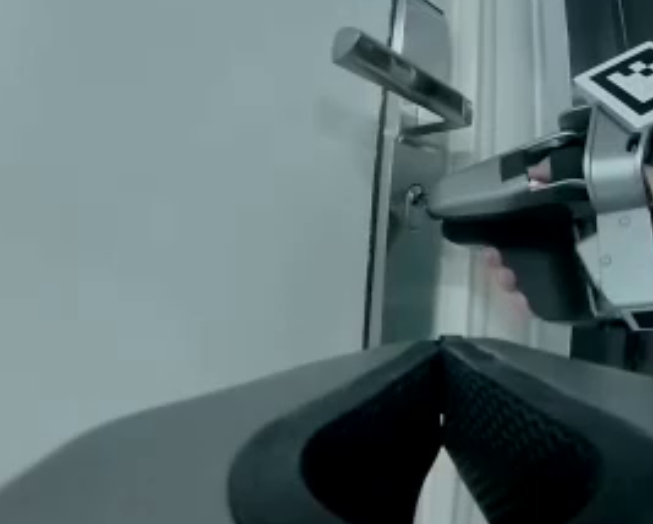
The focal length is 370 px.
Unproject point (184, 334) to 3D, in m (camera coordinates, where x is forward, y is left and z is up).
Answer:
(0.212, 0.077, -0.040)

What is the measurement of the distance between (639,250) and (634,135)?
0.058 m

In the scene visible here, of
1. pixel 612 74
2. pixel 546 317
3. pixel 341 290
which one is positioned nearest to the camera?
pixel 612 74

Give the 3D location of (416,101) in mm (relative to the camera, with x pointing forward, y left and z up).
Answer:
(218, -56, 103)

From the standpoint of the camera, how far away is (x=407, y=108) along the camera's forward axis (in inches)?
10.87

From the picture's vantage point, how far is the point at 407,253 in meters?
0.297

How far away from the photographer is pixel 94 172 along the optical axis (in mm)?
175

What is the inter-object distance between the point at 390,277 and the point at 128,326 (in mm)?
179

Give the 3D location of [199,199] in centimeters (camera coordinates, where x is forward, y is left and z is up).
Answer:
(20.7, 7.1, 3.2)

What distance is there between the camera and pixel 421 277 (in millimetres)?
310

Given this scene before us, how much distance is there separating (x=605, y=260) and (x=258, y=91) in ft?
0.709

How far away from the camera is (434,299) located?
322 mm

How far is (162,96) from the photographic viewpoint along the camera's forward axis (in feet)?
0.610

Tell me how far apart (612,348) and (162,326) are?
1.888 ft

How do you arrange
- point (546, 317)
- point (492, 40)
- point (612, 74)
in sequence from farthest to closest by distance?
point (492, 40)
point (546, 317)
point (612, 74)

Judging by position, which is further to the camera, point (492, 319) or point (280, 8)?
point (492, 319)

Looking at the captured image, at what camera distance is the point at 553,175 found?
0.569 feet

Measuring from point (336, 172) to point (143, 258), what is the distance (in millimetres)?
133

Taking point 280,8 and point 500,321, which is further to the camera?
point 500,321

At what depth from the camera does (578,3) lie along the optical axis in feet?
1.462

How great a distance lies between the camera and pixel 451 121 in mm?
246

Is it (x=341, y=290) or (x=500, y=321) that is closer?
(x=341, y=290)

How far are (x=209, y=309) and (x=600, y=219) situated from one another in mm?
213
